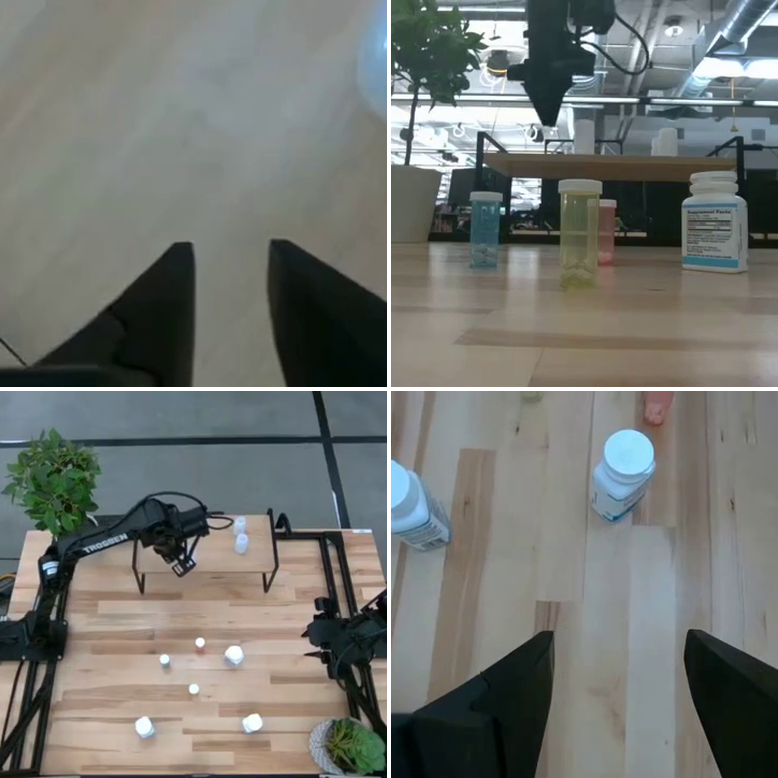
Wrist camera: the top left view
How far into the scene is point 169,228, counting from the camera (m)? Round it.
0.17
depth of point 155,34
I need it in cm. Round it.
16
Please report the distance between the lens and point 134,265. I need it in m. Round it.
0.18
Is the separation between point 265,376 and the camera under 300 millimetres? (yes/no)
yes
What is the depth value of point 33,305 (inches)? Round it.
7
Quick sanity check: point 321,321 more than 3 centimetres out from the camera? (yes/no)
yes
